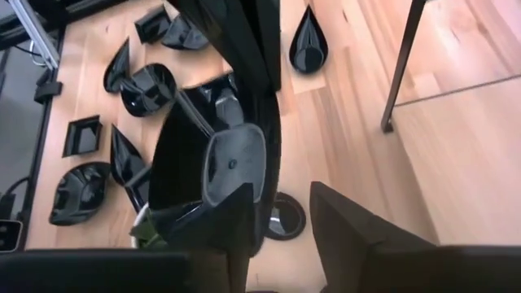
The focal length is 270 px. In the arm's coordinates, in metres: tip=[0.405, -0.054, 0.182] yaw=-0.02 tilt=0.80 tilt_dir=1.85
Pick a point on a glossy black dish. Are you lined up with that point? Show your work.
Glossy black dish: at (84, 129)
Spot straight below the gripper: (321, 233)
Gap right in the image: about -0.350 m
Gap up in the image: about 0.160 m
Image right, in the arm's axes = (cos(yaw), sin(yaw)) = (cos(-0.02), sin(-0.02)) = (1.000, -0.020)
Image up, in the arm's axes = (-sin(yaw), cos(yaw)) = (0.020, 1.000)
Move = gap right * image right + gap up * image up = -0.350 * (1.000, -0.020) + 0.160 * (0.020, 1.000) = (-0.347, 0.167) m
Target = tip + move = (0.405, -0.054) + (-0.347, 0.167) = (0.058, 0.113) m
Length of the move = sqrt((-0.347)^2 + 0.167^2) = 0.385 m
Lined up (within 0.02 m)? 0.385 >= 0.02, so no
